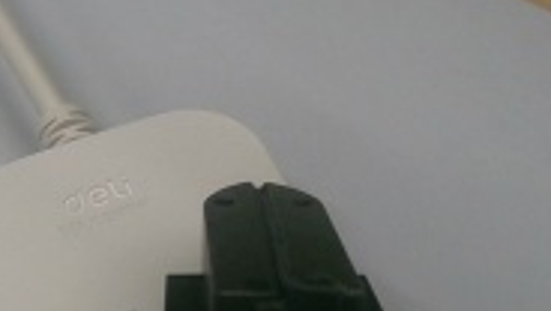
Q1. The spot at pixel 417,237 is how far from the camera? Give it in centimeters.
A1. 16.0cm

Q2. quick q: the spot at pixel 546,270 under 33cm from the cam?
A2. yep

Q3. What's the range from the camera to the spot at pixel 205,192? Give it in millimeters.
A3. 119mm

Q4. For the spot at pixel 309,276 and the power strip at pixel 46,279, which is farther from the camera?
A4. the power strip at pixel 46,279

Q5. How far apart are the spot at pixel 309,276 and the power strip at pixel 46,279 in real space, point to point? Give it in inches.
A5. 2.1in

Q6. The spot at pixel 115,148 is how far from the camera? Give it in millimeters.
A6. 125mm

